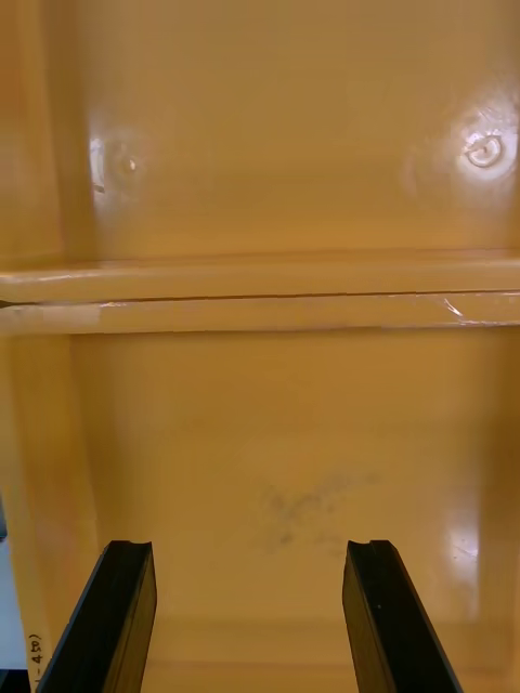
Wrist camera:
Which is closer to where the photo was taken from, pixel column 18, row 564 or pixel column 438, row 321?

Pixel column 438, row 321.

Work out how far pixel column 490, row 617 is from the camera's viewpoint.

Approx. 12.1 inches.

Tell me the distance between pixel column 438, row 321 and pixel column 18, row 564.

Approx. 10.3 inches.

Is it more than 5 inches from the camera to pixel column 56, row 114?

Yes.

What is the distance between the camera and pixel column 364, row 35?

Approx. 9.2 inches.

